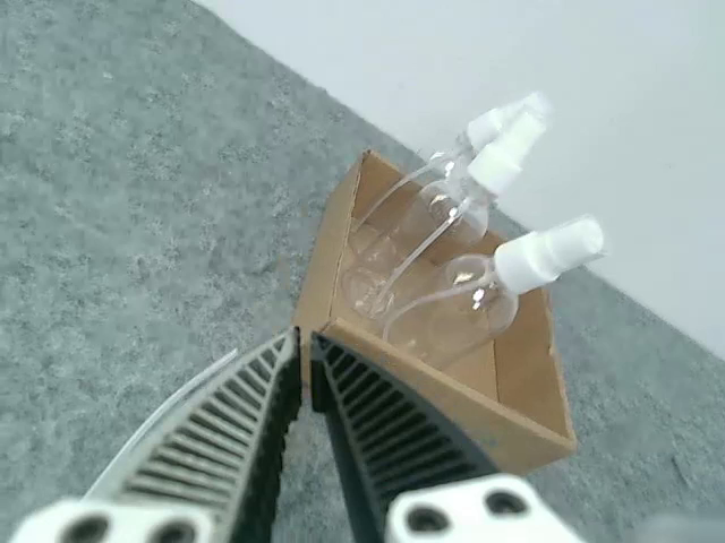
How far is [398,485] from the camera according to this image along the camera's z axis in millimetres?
85

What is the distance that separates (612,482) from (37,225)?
382 mm

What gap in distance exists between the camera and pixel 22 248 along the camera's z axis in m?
0.22

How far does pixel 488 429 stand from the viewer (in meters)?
0.28

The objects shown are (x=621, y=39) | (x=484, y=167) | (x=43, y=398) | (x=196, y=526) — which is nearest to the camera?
(x=196, y=526)

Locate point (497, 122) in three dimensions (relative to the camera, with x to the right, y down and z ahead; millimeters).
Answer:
(77, -85, 285)

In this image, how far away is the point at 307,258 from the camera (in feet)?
0.99

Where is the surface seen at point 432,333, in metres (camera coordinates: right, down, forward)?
(0.038, 0.030, 0.266)

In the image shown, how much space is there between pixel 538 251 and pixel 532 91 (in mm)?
272

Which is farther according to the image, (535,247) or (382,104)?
(382,104)

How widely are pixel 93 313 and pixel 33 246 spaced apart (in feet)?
0.13

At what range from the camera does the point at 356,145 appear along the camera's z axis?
0.41 m

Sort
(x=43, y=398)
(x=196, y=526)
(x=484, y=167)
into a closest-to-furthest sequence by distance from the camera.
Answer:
(x=196, y=526) < (x=43, y=398) < (x=484, y=167)

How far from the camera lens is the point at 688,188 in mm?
466

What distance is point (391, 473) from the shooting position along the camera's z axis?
8.8 centimetres

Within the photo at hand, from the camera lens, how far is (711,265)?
516mm

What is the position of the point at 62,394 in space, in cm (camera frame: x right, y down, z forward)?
(-11.4, 4.6, 19.8)

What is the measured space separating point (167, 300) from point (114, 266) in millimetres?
28

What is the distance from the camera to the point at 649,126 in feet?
1.43

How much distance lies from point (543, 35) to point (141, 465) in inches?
16.92

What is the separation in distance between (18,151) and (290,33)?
0.26 metres

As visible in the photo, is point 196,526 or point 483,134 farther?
point 483,134

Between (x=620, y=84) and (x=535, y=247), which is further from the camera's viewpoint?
(x=620, y=84)
